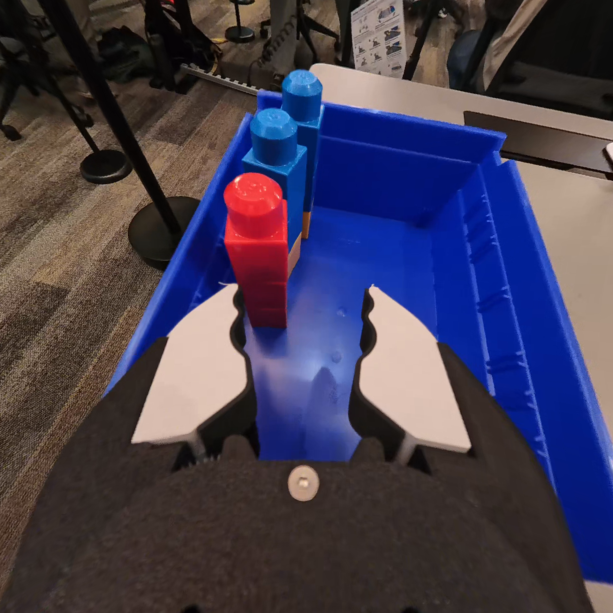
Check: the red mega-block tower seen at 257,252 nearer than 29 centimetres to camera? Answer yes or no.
yes
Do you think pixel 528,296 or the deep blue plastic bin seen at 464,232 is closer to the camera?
pixel 528,296
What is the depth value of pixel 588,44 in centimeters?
~77.4 centimetres
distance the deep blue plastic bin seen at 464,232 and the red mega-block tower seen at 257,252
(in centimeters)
~20.0 centimetres
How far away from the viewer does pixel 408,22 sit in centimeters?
~251.2 centimetres
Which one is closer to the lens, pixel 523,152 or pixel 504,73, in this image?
pixel 523,152
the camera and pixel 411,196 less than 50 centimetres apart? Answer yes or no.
yes
